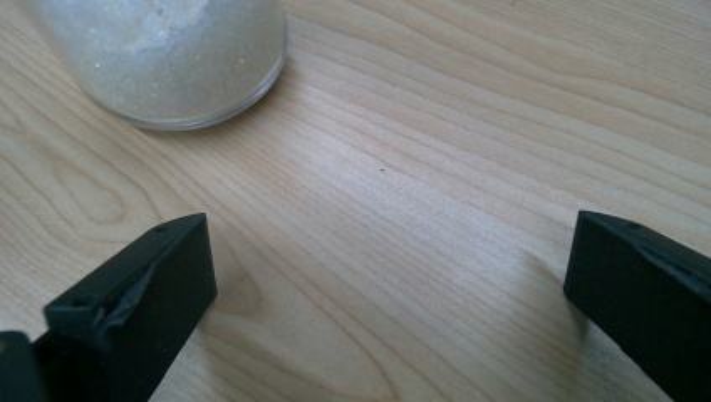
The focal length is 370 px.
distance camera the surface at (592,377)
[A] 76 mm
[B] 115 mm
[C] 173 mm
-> B
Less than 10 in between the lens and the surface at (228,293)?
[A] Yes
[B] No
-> A
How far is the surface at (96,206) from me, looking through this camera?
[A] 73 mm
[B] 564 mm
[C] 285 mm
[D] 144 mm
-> D
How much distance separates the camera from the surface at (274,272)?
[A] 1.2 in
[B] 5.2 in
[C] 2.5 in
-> B
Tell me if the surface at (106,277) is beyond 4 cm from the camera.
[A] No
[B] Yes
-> B
